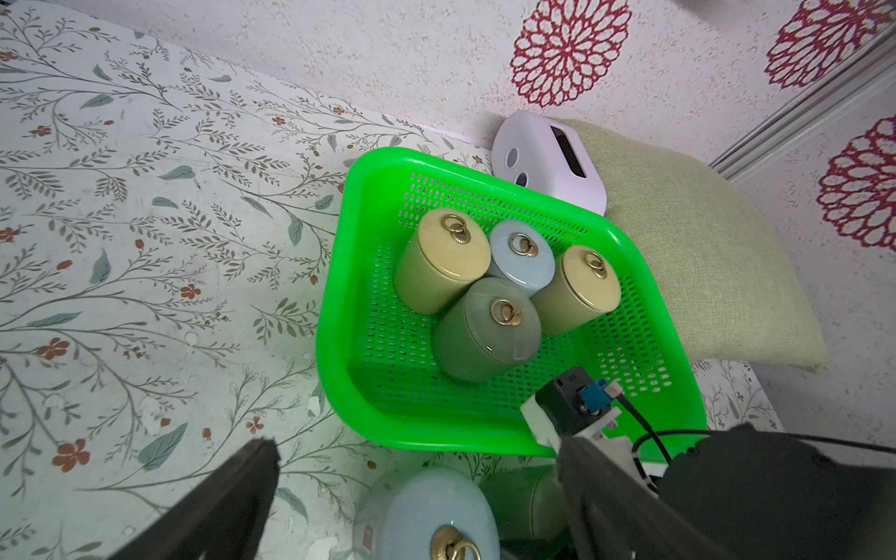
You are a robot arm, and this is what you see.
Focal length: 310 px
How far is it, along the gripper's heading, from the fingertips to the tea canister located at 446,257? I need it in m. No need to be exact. About 0.20 m.
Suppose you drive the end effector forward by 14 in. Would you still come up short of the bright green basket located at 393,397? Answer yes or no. No.
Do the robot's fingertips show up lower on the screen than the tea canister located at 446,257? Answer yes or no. Yes.
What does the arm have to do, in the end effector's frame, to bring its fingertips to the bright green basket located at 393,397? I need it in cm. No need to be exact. Left 3 cm / down 14 cm / forward 15 cm.
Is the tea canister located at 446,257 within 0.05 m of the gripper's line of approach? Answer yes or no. Yes.
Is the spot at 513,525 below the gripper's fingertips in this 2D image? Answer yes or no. Yes.
